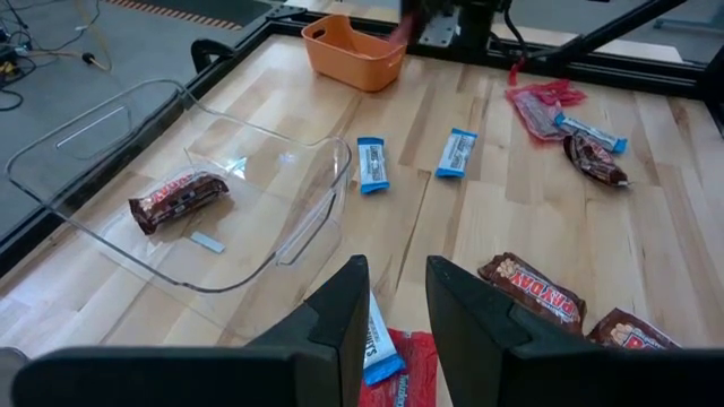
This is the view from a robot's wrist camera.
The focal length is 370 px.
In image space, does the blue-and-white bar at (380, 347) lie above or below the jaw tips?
below
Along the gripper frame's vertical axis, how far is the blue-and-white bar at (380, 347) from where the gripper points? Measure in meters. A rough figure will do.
0.15 meters down
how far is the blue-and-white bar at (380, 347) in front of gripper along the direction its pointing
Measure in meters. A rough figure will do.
roughly 0.13 meters
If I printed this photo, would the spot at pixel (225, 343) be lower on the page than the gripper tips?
yes
